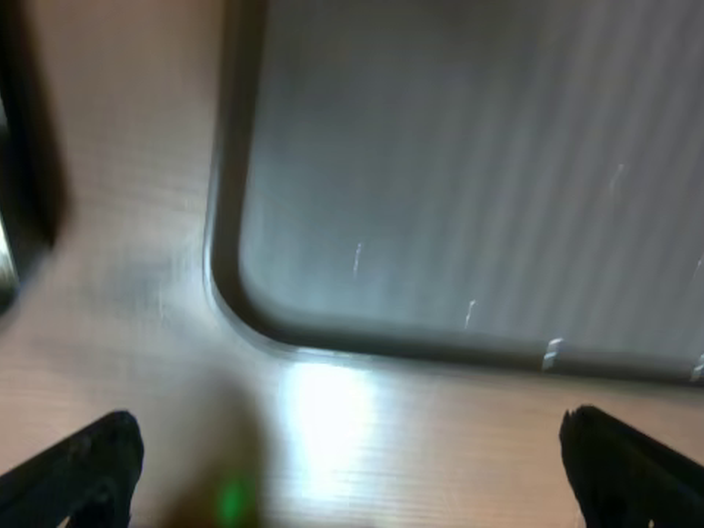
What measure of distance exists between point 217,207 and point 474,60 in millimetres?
130

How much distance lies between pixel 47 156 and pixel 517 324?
0.238 meters

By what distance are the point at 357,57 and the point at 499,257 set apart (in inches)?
4.61

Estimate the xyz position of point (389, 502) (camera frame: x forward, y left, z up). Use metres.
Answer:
(0.289, -0.023, -0.146)

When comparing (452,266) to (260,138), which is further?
(452,266)

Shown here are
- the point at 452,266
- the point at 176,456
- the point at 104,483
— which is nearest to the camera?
the point at 104,483

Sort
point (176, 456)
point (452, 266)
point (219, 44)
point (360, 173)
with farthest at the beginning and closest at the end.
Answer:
point (176, 456), point (452, 266), point (360, 173), point (219, 44)

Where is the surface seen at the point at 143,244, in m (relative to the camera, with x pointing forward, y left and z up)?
(0.219, 0.096, 0.009)

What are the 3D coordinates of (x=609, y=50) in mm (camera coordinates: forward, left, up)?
(211, -115, 95)

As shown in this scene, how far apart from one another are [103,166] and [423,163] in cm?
14.1

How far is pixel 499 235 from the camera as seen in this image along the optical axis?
0.236 m

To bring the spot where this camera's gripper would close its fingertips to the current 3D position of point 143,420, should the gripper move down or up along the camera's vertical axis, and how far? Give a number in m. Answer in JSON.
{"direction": "down", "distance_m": 0.048}

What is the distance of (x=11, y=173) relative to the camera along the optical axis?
196 mm

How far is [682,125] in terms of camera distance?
0.745 ft

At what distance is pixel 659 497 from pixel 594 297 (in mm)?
207

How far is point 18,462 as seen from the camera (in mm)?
249

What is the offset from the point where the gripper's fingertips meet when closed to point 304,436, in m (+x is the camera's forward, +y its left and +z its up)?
(0.170, 0.026, -0.062)

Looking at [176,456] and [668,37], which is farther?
[176,456]

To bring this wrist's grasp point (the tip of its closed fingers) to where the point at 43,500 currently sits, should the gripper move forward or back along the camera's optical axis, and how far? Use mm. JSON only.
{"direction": "back", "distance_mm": 29}

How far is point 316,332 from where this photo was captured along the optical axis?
243 millimetres

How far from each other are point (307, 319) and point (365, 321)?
0.098 feet

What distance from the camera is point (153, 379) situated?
242 mm

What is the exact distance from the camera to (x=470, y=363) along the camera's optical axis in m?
0.260

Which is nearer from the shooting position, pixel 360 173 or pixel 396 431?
pixel 360 173

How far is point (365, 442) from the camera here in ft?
0.891

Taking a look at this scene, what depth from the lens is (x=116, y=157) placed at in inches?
8.06

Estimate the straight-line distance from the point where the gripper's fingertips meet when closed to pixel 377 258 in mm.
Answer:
143
